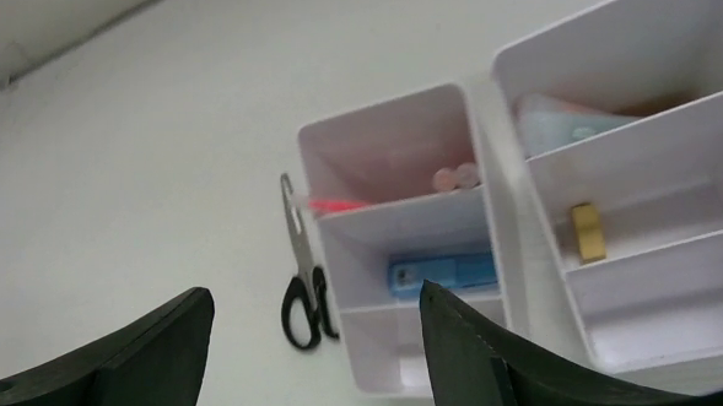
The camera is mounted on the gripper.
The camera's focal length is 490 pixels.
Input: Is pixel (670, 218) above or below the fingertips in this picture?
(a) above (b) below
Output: a
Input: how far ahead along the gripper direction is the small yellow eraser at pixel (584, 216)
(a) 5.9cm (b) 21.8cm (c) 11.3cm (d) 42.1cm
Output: c
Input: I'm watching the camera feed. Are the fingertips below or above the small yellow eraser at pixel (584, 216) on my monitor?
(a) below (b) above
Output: a
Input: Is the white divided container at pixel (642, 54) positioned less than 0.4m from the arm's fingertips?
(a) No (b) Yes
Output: b
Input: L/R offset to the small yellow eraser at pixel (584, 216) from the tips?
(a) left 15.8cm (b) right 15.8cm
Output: b
